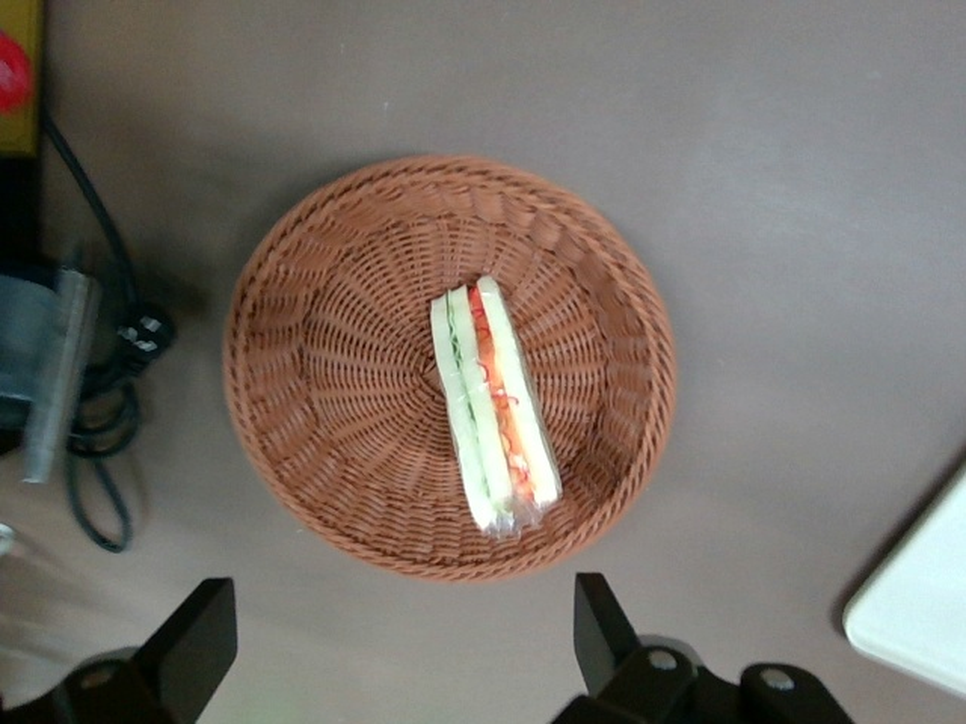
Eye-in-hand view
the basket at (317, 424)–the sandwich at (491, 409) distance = 16 centimetres
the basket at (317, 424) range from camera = 43 centimetres
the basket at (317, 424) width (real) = 28 centimetres
